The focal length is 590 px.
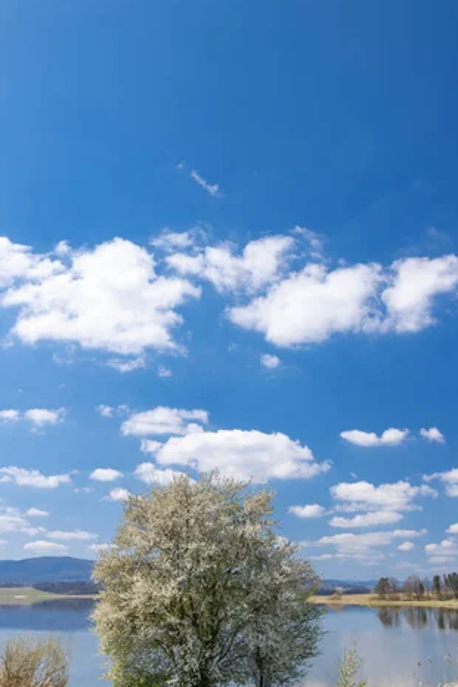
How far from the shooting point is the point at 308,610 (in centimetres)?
2333

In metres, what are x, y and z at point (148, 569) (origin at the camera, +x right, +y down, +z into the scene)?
(-2.99, 8.57, 21.32)

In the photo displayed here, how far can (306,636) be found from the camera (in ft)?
75.2

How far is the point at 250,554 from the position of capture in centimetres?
2204

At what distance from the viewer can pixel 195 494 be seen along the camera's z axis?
73.8 ft

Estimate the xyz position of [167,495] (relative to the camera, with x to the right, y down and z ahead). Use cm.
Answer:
(-239, 611, 2254)

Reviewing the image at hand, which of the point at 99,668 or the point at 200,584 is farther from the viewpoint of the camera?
the point at 99,668

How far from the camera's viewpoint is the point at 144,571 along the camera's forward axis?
2125 cm

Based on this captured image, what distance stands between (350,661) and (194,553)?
6387mm

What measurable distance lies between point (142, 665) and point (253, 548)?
5.86 meters

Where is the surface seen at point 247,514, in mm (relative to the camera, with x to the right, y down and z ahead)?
(725, 6984, 22981)

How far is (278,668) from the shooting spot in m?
21.7

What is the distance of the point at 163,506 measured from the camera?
2214cm

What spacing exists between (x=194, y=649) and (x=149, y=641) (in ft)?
5.49

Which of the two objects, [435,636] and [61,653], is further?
[435,636]

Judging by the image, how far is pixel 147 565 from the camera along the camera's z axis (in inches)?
849

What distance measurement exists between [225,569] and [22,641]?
11083 mm

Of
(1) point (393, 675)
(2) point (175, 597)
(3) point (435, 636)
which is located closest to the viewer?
(2) point (175, 597)

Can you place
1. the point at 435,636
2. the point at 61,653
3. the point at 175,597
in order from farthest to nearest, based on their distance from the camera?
1. the point at 435,636
2. the point at 61,653
3. the point at 175,597

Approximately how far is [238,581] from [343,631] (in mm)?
54162

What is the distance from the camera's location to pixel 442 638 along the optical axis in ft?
185

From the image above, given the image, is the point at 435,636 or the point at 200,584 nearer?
the point at 200,584

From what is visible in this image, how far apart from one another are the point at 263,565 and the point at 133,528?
17.1 feet
